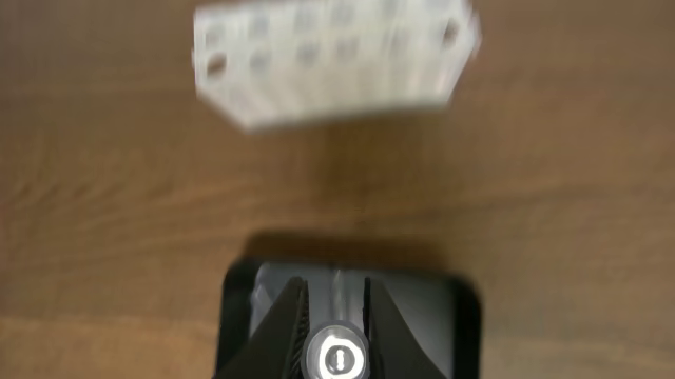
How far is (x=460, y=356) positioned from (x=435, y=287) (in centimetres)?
5.2

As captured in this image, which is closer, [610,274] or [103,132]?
[610,274]

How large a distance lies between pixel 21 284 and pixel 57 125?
0.515 ft

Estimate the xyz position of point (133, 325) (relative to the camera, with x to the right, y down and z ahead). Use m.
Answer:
(-0.180, 0.118, 0.304)

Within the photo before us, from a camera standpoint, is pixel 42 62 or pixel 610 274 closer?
pixel 610 274

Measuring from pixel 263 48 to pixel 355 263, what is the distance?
17.7 centimetres

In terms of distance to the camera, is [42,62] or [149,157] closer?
[149,157]

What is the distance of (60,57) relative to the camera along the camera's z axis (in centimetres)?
35.7

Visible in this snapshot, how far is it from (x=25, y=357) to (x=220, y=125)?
0.901 ft

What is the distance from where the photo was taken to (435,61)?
9.27 inches

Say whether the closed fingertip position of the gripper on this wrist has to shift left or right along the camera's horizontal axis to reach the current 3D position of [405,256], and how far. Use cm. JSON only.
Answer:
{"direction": "right", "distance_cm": 5.6}

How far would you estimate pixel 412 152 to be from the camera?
0.976 ft

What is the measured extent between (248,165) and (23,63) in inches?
10.88

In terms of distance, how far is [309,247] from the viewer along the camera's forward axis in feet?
0.960

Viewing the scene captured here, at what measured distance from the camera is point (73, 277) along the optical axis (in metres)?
0.319

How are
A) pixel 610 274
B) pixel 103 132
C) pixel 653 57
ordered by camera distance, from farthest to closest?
pixel 103 132 > pixel 653 57 > pixel 610 274

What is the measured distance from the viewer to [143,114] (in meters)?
0.336

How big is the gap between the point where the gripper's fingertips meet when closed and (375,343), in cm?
3.5

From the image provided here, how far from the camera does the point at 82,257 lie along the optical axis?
0.321m

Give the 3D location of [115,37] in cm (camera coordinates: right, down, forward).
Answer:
(-22.7, -16.0, 35.3)

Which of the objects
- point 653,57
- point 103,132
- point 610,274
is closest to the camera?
point 610,274

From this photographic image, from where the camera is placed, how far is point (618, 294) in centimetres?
25.9

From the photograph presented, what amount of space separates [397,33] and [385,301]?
193mm

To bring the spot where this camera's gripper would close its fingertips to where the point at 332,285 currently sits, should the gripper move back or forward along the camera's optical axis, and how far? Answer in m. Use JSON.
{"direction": "forward", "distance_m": 0.184}

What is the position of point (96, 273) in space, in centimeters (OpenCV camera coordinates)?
(-22.1, 7.4, 31.7)

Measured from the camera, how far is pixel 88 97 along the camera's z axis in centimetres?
34.6

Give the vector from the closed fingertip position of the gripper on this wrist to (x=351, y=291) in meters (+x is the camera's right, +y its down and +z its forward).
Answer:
(0.012, 0.049, 0.180)
